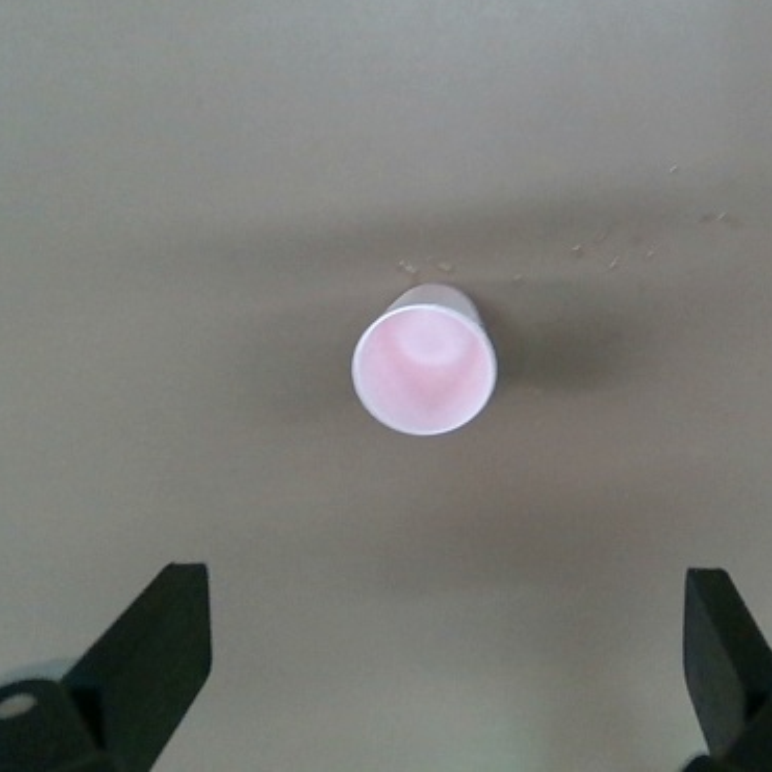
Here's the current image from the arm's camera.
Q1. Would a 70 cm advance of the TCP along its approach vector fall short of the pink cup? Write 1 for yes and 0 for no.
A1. 0

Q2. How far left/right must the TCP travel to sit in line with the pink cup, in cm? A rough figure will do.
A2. 4 cm left.

